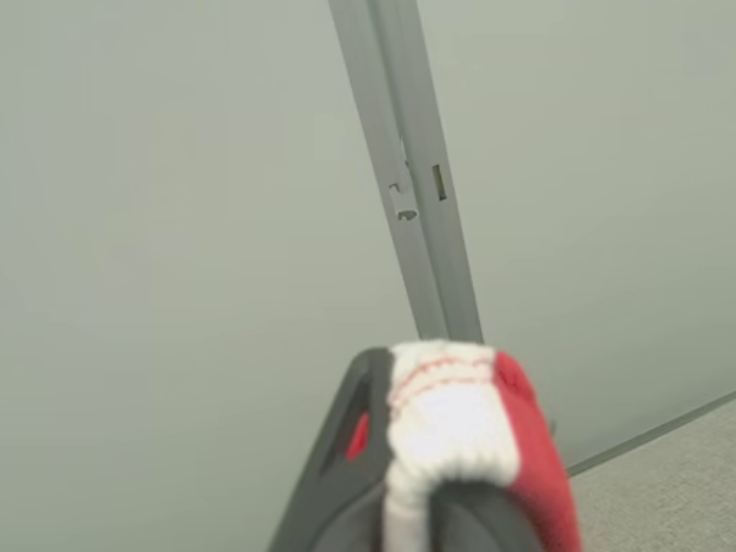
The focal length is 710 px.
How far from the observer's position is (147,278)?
0.589 m

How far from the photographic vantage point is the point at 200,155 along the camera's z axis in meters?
0.576

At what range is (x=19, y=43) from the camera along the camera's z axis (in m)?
0.509

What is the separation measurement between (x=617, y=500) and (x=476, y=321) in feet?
1.063

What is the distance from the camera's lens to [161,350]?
2.009ft

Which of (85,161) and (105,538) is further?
(105,538)

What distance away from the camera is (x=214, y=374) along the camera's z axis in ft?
2.089

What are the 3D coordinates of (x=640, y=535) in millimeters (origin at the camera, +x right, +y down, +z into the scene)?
(154, 147, 385)

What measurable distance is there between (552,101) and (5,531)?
63.9 centimetres

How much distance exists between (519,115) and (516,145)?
0.091ft

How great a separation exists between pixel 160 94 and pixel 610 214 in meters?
0.460

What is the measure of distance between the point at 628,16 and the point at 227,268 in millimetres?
440

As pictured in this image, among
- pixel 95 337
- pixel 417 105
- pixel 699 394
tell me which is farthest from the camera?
pixel 699 394

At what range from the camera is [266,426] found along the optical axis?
0.671 metres

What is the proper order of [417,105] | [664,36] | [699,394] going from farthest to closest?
[699,394] > [664,36] > [417,105]

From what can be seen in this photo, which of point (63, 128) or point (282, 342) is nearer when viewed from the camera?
point (63, 128)

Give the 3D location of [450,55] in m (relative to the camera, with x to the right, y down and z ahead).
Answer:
(0.072, -0.193, 0.630)

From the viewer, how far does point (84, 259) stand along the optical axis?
1.860ft

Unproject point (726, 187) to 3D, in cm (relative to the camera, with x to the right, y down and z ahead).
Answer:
(39.7, -9.8, 78.1)

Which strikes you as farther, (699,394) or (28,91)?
(699,394)

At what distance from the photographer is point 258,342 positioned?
0.643 meters

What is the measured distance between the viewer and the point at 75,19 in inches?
20.37

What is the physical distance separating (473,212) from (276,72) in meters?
0.230
